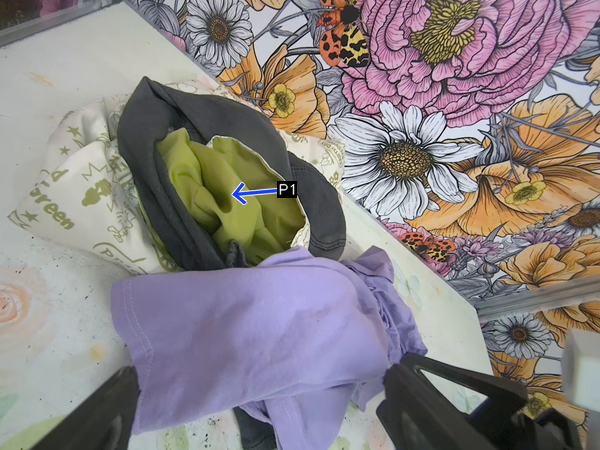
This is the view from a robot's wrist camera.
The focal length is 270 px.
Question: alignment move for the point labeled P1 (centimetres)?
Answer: 2.3cm to the left, then 0.9cm up

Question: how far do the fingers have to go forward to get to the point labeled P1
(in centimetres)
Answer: approx. 16.1cm

